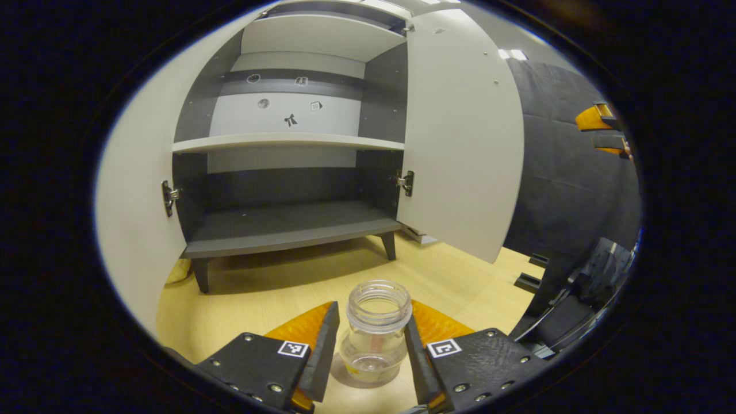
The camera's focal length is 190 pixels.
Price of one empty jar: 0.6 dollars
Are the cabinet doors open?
Yes, the cabinet doors are open.

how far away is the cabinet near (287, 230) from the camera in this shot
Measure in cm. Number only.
33

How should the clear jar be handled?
Grip it gently and keep it upright.

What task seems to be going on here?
Possibly putting a jar into a cabinet.

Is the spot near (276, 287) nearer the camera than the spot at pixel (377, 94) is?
yes

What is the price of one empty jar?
One empty jar costs 0.6 dollars.

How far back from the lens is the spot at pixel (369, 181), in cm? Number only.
53

